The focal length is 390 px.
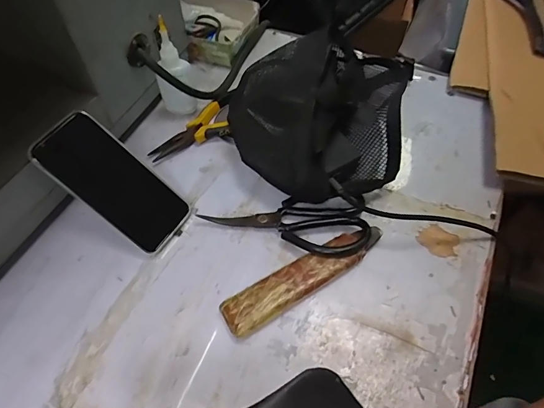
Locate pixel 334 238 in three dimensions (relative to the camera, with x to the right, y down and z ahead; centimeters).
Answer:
(6.9, 3.9, 43.5)

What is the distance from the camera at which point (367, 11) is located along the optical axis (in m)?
0.915

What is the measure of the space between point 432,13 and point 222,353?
691 mm

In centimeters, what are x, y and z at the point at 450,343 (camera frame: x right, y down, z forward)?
(17.0, 13.3, 37.3)

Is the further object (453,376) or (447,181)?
(447,181)

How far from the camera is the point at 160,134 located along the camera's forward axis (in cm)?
51.7

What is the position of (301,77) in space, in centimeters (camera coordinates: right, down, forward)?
(3.7, -15.8, 48.5)

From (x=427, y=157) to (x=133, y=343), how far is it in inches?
16.04

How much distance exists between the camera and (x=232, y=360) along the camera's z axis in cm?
36.8

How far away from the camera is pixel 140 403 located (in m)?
0.348

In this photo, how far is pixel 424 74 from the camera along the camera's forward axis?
1.899 ft

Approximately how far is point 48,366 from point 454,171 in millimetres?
501

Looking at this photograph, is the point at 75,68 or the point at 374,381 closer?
the point at 374,381

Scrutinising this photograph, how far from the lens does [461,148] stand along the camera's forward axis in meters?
0.512

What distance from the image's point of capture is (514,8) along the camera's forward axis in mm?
632

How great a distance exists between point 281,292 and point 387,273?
0.118 m

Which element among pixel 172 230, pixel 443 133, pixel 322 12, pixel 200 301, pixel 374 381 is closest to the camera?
pixel 374 381

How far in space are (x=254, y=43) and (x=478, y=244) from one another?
454 mm

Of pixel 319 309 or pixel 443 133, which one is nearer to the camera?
pixel 319 309

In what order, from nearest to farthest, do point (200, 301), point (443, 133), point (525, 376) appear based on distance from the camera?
point (200, 301)
point (443, 133)
point (525, 376)

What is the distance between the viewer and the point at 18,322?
1.286 ft

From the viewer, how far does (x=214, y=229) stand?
0.443m

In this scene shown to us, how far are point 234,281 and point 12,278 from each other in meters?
0.244
